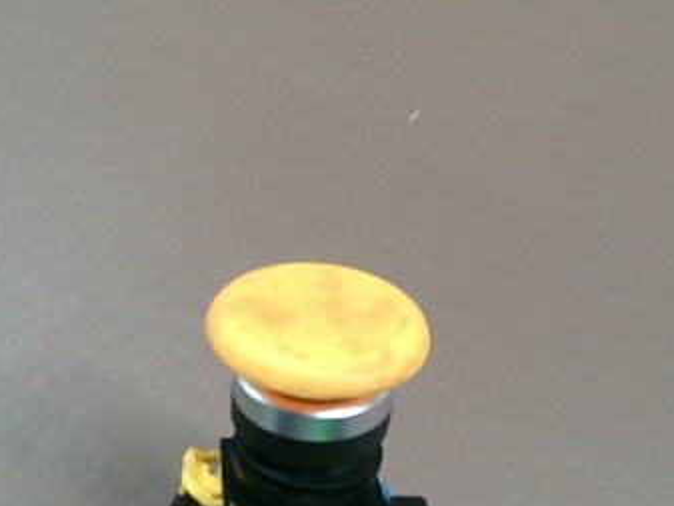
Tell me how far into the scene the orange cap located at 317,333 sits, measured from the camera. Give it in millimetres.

Approximately 126 millimetres

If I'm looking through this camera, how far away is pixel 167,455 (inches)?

Approximately 9.2 inches

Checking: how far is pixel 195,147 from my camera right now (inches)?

Approximately 11.7 inches

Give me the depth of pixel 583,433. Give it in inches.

Approximately 9.5 inches

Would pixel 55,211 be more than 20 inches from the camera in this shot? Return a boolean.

False

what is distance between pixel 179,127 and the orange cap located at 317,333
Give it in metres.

Approximately 0.195 metres

